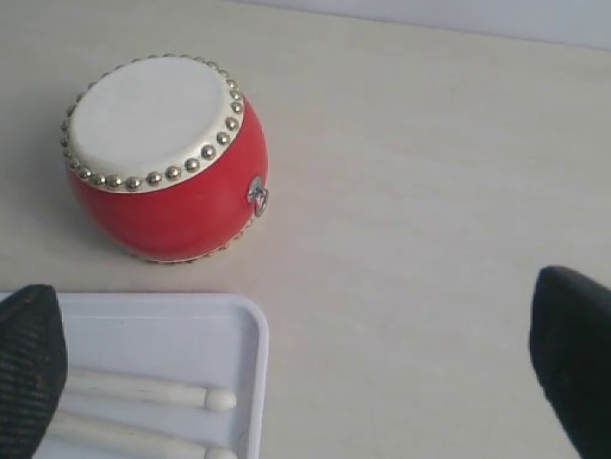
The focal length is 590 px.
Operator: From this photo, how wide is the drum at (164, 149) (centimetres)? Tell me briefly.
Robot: The width across the drum at (164, 149) works out to 13.2 cm.
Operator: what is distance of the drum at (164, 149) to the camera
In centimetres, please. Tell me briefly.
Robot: Looking through the camera, the drum at (164, 149) is about 36.5 cm away.
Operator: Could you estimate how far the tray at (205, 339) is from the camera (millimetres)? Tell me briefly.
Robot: The tray at (205, 339) sits 393 mm from the camera.
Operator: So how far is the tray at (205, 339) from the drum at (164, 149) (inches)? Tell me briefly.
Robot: The 3D distance between the tray at (205, 339) and the drum at (164, 149) comes to 5.2 in.
